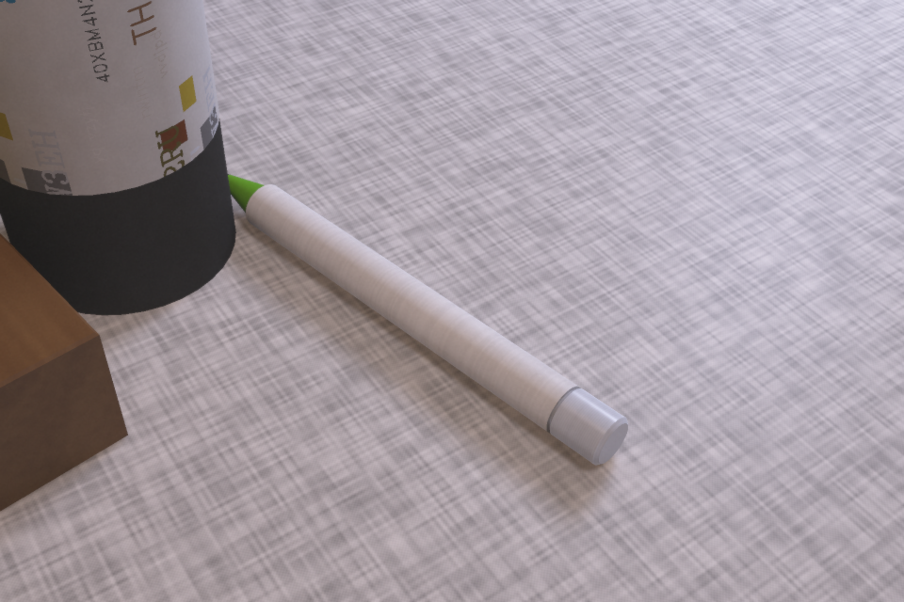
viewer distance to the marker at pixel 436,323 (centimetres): 26.3
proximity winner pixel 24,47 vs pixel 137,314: pixel 24,47
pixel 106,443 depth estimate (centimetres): 24.5
